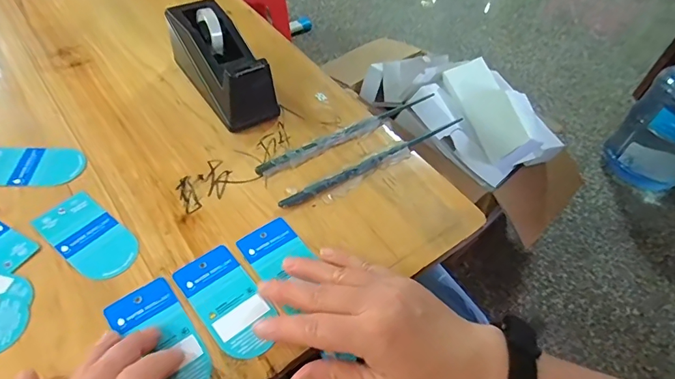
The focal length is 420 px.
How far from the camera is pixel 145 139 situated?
42.2cm

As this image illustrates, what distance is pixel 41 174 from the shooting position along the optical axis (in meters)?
0.386

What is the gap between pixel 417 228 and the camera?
383 mm

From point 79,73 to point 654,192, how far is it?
5.690 feet

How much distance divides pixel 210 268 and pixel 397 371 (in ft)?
0.538

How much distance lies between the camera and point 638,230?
4.545 ft

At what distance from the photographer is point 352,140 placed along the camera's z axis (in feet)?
1.472

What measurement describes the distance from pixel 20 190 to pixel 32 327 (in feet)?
0.451

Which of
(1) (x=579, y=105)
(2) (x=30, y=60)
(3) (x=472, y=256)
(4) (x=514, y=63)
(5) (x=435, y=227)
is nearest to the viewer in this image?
(5) (x=435, y=227)

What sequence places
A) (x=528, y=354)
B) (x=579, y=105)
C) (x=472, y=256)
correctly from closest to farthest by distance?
1. (x=528, y=354)
2. (x=472, y=256)
3. (x=579, y=105)

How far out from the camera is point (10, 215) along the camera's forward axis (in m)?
0.354

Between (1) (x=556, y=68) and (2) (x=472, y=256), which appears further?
(1) (x=556, y=68)

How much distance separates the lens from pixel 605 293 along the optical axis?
47.36 inches

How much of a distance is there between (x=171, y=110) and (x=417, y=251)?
0.295 meters

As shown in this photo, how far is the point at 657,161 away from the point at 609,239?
33.8cm

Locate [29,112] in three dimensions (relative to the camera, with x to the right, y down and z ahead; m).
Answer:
(-0.319, -0.080, 0.438)

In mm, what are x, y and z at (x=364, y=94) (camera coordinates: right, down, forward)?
(73, -257, 1136)

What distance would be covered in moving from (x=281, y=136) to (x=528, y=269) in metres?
1.024

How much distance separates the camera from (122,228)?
1.169 feet

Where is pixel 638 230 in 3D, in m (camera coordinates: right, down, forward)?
(0.989, 0.136, 1.387)

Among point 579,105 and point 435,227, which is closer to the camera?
point 435,227

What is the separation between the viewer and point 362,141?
448 millimetres

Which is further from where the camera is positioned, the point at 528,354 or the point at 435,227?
the point at 435,227
